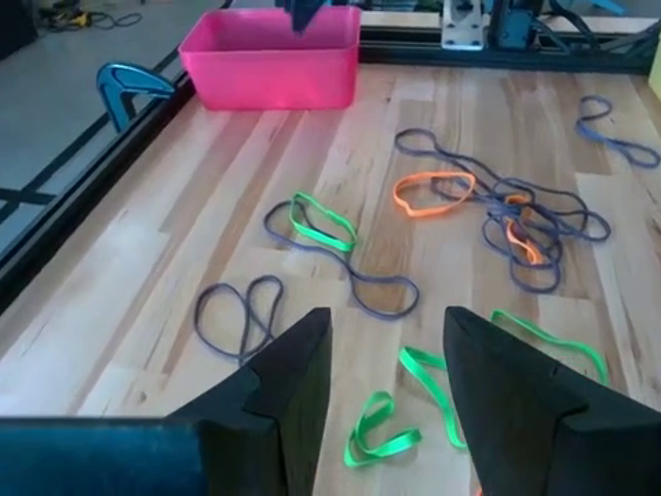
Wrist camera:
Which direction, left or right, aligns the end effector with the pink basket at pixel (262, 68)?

left

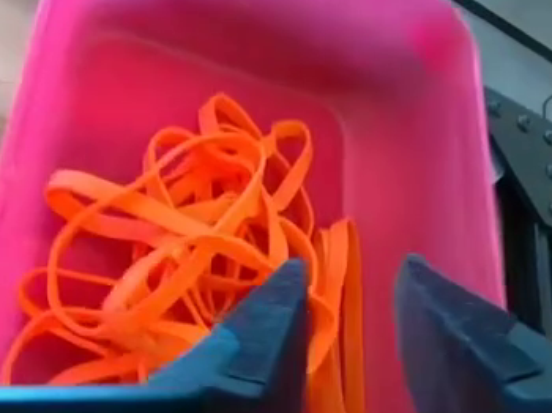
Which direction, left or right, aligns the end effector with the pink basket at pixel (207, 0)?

left

